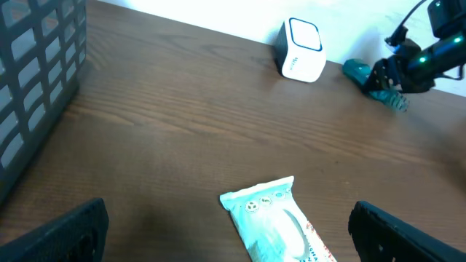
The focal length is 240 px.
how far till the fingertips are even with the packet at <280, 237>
About 7.3 centimeters.
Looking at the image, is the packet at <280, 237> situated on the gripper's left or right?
Right.
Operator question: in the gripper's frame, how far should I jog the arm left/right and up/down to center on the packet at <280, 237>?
4.1 centimeters to the right and 10.1 centimeters down.
